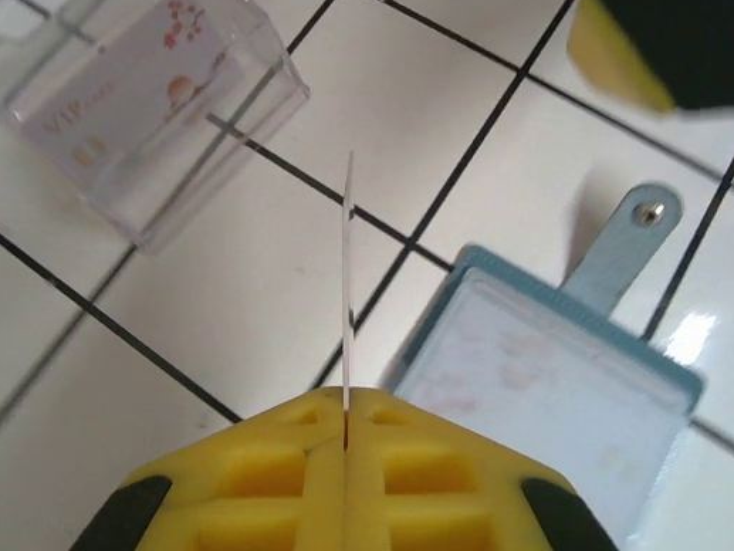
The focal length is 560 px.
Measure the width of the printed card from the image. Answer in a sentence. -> For the printed card, the width is 4.2 centimeters.
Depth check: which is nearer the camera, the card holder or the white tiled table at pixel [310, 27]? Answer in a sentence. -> Measured from the camera, the closer of the card holder and the white tiled table is the card holder.
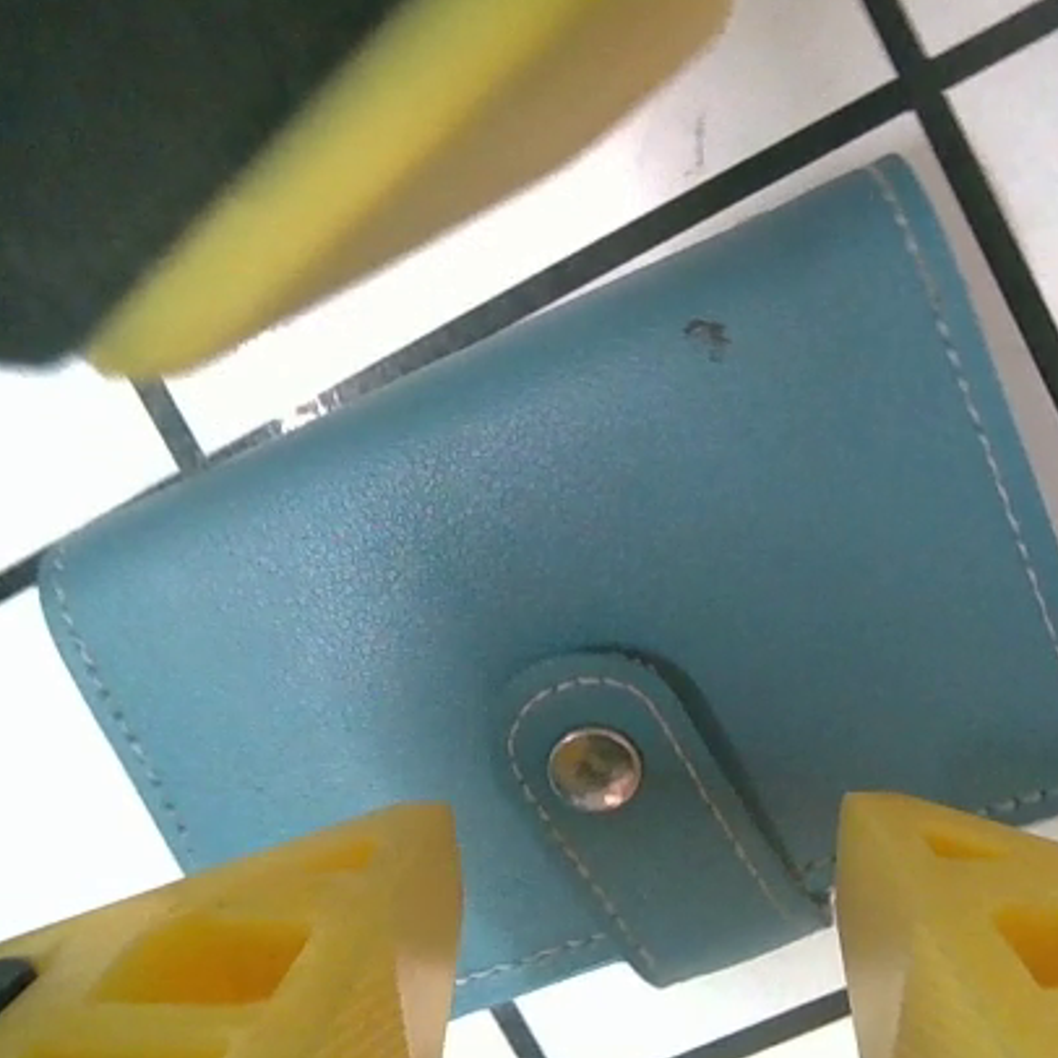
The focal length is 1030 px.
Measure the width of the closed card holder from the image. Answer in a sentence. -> For the closed card holder, the width is 10.7 centimeters.
